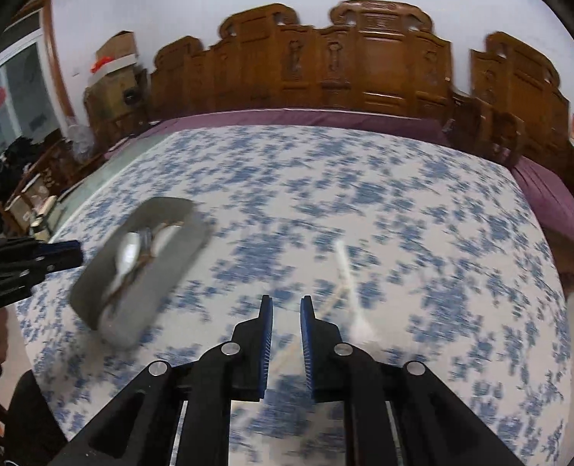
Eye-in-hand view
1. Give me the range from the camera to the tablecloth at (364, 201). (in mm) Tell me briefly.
The depth is 341 mm.
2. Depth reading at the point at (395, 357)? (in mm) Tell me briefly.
The depth is 179 mm.
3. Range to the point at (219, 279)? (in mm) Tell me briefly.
It's 268 mm away.
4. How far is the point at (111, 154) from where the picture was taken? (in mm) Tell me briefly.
Somewhere near 1231 mm.
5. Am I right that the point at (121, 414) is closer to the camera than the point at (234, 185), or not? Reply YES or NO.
YES.
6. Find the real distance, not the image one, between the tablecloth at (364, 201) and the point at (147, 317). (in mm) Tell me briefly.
About 331 mm, straight-line.
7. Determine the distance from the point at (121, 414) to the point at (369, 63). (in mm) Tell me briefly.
The distance is about 1323 mm.
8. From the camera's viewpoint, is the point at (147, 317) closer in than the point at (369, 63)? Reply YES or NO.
YES.
